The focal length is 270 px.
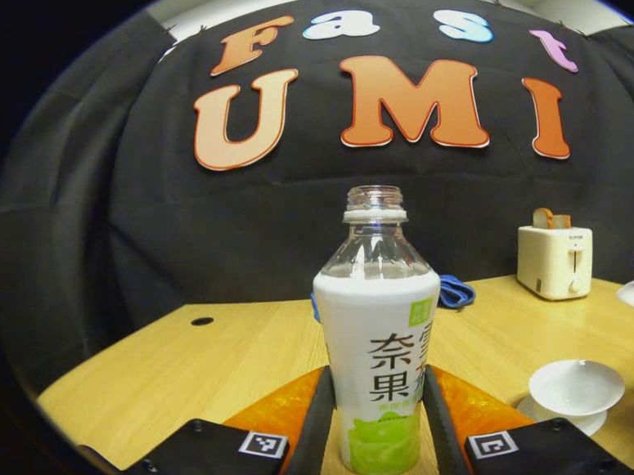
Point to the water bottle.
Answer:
(377, 331)

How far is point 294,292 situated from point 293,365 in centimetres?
30.7

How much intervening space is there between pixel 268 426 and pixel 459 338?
1.097ft

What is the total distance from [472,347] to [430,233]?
1.078ft

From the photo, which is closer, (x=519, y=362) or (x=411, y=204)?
(x=519, y=362)

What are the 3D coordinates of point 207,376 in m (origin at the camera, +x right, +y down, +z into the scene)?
(-0.163, 0.205, 0.290)

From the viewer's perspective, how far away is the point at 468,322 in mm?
356

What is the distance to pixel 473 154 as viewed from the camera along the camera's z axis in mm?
497

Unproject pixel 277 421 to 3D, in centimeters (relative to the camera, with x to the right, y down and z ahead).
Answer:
(-2.1, 8.2, 8.0)

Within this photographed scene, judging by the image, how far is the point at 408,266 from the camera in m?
0.097

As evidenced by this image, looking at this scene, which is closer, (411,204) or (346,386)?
(346,386)

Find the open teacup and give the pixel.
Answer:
(575, 390)

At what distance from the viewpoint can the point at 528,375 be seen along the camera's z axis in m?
0.176

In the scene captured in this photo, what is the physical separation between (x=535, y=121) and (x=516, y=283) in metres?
0.511

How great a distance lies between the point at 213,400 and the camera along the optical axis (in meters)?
0.234

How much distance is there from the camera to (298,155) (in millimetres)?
547

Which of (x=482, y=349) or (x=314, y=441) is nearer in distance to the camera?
(x=314, y=441)

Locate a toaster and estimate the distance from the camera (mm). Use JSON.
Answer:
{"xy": [555, 260], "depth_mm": 342}

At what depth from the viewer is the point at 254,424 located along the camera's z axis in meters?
0.077

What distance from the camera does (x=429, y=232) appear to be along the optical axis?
547 mm

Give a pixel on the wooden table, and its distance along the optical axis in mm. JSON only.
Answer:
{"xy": [213, 360], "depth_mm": 339}
